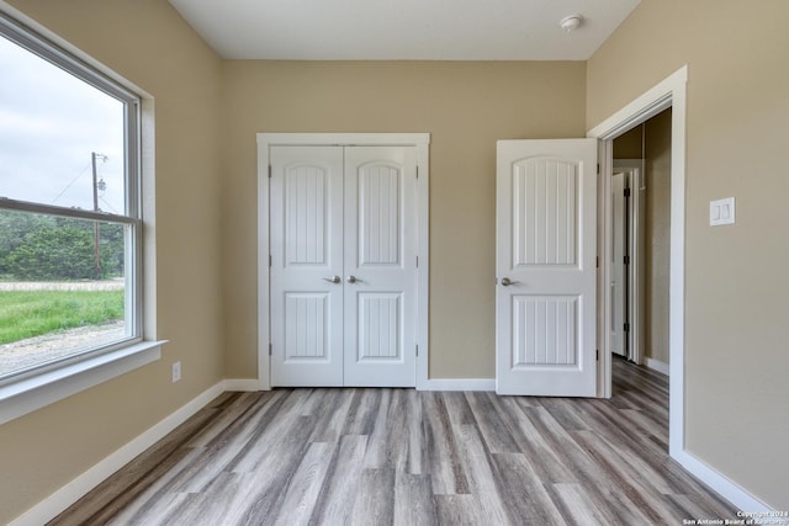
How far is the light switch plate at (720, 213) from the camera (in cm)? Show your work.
Edges: (722, 198), (722, 225)
Actual size ≈ 12.4 cm
Apparent size = 225 − 198 = 27 px
Focal length ≈ 330 px
Depth = focal length × actual size / apparent size = 330 × 12.4 / 27 = 151.6 cm
